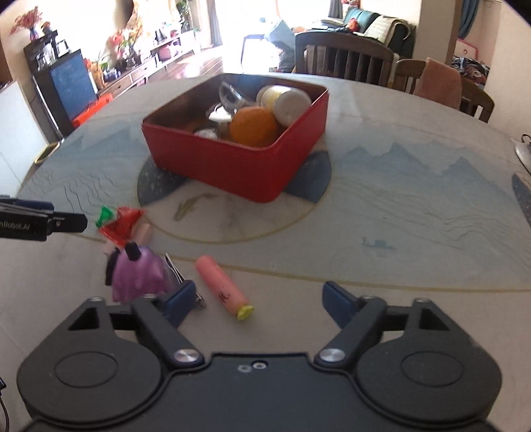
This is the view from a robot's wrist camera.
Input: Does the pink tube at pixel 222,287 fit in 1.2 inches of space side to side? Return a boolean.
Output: True
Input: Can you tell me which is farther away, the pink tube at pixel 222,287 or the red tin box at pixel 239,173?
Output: It's the red tin box.
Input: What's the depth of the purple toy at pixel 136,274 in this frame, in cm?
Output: I'd say 15.1 centimeters.
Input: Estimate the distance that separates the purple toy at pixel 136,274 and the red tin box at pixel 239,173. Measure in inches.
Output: approx 5.1 inches
